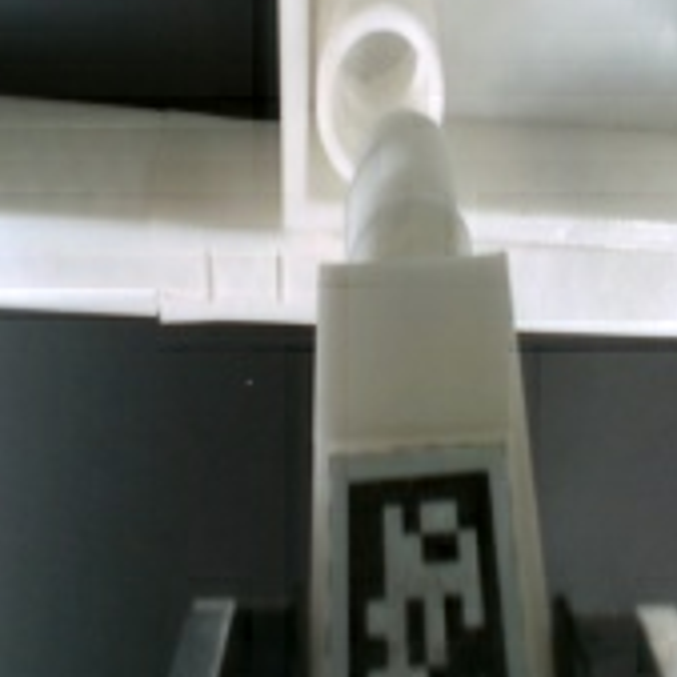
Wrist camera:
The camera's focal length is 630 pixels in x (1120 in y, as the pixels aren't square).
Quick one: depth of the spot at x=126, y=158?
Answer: 19.0 cm
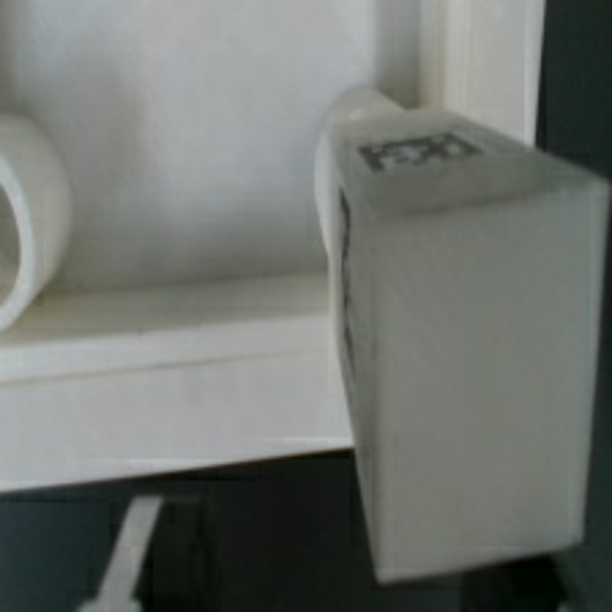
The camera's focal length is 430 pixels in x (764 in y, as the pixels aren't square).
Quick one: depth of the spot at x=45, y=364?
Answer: 13.0 cm
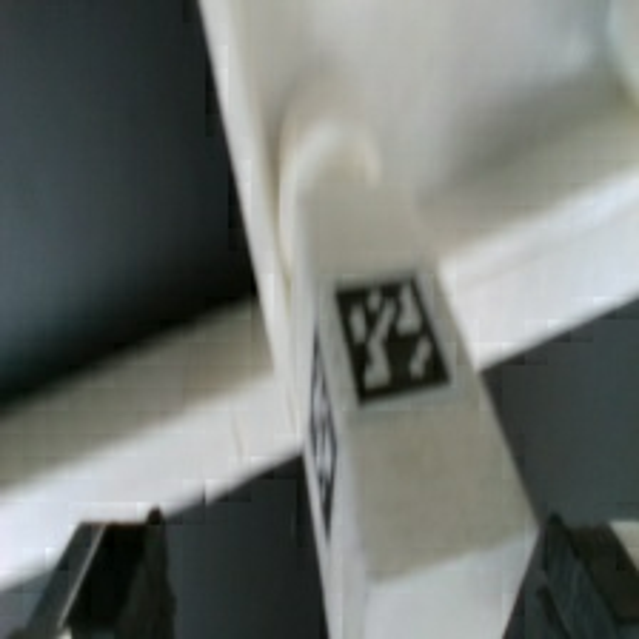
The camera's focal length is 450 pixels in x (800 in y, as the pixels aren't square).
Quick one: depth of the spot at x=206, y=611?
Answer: 23.8 cm
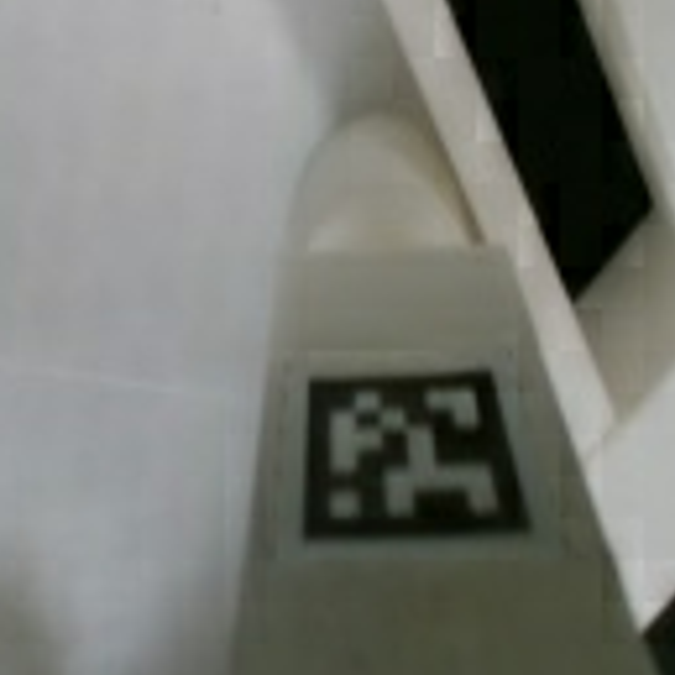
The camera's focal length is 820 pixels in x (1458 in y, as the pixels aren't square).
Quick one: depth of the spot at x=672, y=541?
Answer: 13.0 cm
